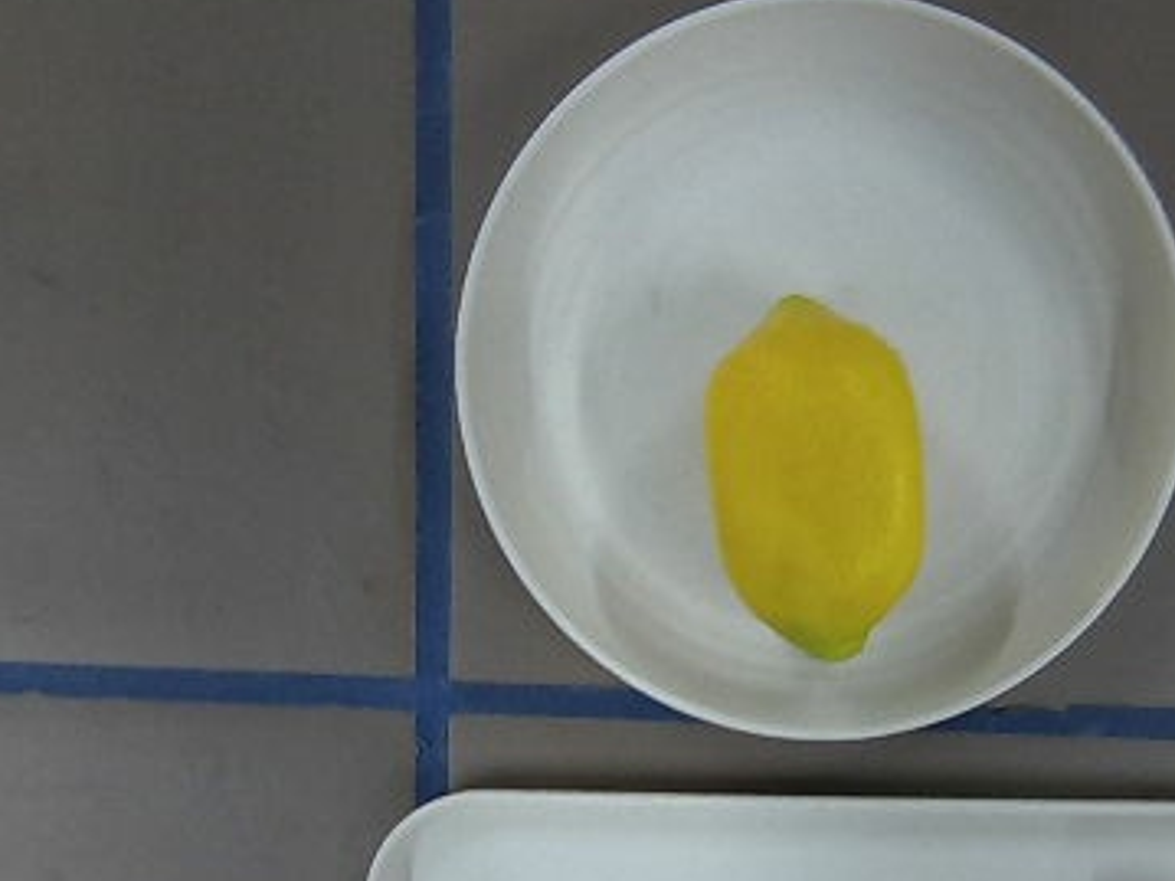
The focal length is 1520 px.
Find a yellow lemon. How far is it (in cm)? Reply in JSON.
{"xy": [810, 404], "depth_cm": 38.0}
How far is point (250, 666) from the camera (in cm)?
44.4
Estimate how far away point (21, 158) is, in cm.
42.0
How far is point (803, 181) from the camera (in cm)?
42.2
